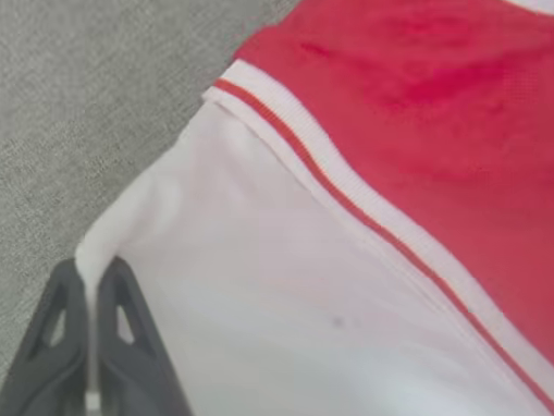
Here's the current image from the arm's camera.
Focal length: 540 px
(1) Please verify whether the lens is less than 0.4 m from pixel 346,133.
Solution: yep
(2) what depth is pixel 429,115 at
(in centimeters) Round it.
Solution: 19 cm
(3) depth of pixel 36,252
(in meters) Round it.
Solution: 0.17 m
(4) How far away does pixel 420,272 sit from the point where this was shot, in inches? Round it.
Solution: 7 in
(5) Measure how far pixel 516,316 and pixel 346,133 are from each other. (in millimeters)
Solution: 73 mm
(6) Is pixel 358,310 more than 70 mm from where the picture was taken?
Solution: yep
